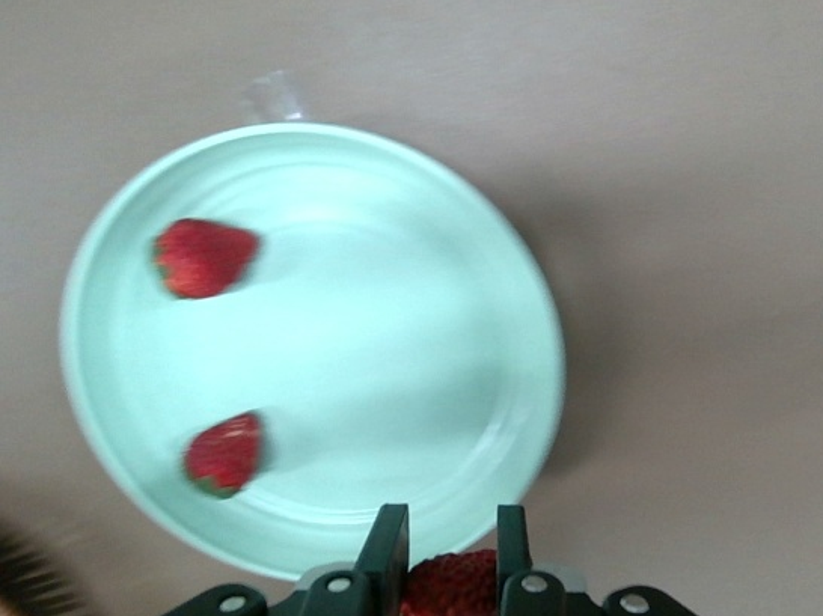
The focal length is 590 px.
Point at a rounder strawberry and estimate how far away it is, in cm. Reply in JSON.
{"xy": [449, 609], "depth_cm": 14.9}
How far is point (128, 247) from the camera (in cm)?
22.5
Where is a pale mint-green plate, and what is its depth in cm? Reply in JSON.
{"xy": [389, 338], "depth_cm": 25.0}
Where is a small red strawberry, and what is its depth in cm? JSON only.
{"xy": [202, 255], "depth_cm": 21.8}
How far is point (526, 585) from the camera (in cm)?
11.6
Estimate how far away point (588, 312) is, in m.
0.252
